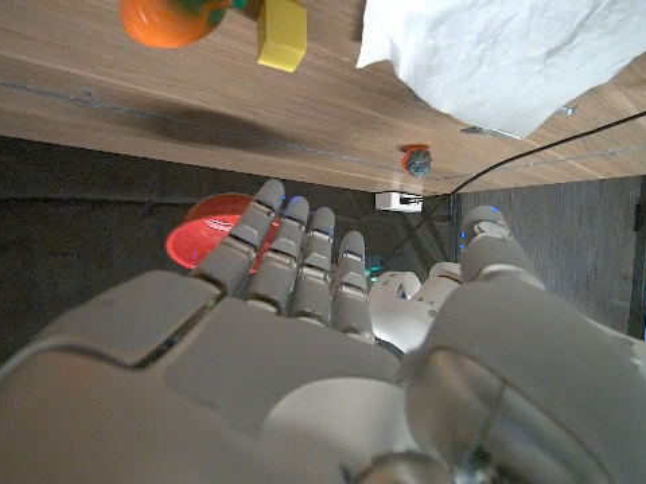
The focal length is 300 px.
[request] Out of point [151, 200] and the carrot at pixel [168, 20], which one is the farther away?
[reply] point [151, 200]
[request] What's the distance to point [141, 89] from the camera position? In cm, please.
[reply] 31.3 cm
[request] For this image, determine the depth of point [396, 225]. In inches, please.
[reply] 38.5 in
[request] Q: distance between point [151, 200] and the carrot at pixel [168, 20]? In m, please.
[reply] 0.530 m
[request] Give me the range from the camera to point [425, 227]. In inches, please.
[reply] 40.2 in
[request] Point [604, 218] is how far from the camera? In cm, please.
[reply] 146.6 cm
